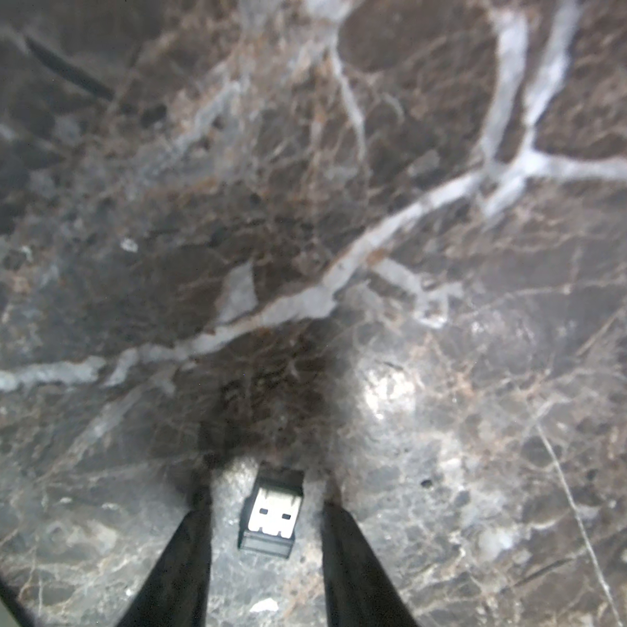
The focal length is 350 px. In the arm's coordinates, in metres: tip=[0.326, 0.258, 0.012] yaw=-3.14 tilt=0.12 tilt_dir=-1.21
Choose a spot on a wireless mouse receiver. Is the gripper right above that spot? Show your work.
Wireless mouse receiver: at (270, 515)
Where the gripper would land: (264, 523)
Gap right in the image ≈ 0.002 m
Gap up in the image ≈ 0.006 m
Image right, in the arm's axes = (cos(yaw), sin(yaw)) = (cos(-3.14), sin(-3.14)) = (-1.000, -0.002)
Image up, in the arm's axes = (-sin(yaw), cos(yaw)) = (0.002, -1.000)
Move = gap right × image right + gap up × image up = 0.002 × (-1.000, -0.002) + 0.006 × (0.002, -1.000) = (-0.002, -0.006) m
Target = tip + move = (0.326, 0.258) + (-0.002, -0.006) = (0.324, 0.252) m
Distance to move = √((-0.002)² + (-0.006)²) = 0.006 m
Lined up (within 0.02 m)? 0.006 < 0.02, so yes
